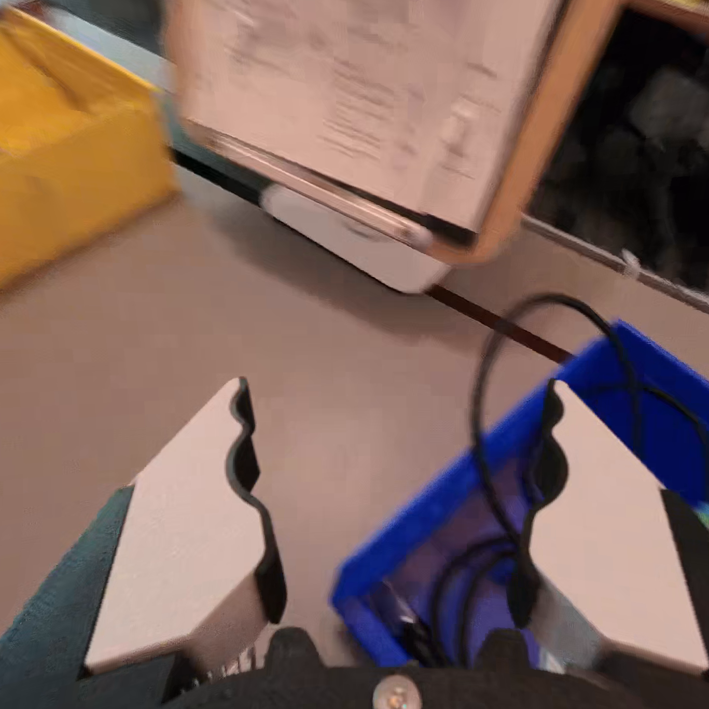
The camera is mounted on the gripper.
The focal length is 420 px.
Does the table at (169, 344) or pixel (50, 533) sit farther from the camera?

table at (169, 344)

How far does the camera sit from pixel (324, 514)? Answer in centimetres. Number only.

31.9

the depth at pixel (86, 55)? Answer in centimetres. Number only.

51.4

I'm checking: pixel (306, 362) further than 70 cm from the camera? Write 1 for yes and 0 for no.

0

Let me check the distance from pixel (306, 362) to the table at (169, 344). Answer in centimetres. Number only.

12.8

